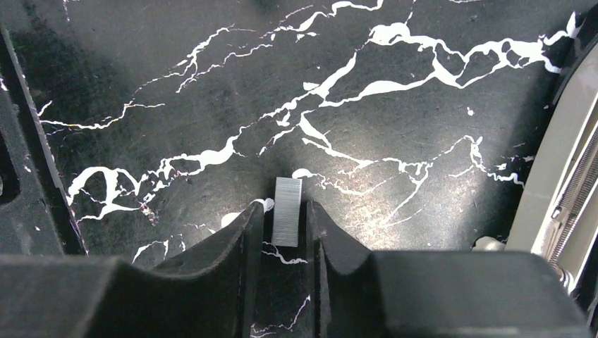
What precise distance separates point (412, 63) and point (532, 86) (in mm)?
63

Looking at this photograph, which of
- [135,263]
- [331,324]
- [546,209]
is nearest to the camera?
[331,324]

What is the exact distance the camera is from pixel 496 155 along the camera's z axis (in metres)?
0.15

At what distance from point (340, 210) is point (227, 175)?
0.06 metres

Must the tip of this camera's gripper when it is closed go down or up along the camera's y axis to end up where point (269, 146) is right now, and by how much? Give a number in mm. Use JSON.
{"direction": "up", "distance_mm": 31}

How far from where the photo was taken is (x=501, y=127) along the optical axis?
155 millimetres

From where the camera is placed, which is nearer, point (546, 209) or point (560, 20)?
point (546, 209)

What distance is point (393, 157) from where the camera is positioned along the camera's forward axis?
15.5 centimetres

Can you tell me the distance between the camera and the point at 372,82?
15.6 cm

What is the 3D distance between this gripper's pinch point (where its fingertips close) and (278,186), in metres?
0.01

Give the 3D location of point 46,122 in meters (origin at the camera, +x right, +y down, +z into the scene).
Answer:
(-0.130, -0.025, 0.155)

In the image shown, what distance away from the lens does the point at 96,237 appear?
153 mm

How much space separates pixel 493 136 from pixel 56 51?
0.23m

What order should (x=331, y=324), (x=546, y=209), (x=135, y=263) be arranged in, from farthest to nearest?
(x=135, y=263) > (x=546, y=209) > (x=331, y=324)

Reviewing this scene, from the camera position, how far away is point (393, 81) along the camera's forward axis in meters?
0.16

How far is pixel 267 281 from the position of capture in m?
0.15

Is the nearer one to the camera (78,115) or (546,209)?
(546,209)

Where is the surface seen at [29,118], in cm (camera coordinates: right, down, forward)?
(-14.1, -2.8, 15.8)

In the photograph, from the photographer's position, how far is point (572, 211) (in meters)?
0.13

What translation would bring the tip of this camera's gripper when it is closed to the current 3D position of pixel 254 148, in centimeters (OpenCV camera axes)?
(-1.5, -3.0, 0.5)

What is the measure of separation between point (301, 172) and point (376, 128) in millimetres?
44

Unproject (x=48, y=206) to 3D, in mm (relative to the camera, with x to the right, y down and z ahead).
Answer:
(-130, 18, 157)

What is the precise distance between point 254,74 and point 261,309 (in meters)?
0.12

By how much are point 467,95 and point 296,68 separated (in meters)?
0.09

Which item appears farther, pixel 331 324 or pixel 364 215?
pixel 364 215

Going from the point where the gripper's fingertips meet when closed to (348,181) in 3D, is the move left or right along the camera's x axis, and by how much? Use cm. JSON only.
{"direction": "right", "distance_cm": 3.3}

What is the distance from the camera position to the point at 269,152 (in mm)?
155
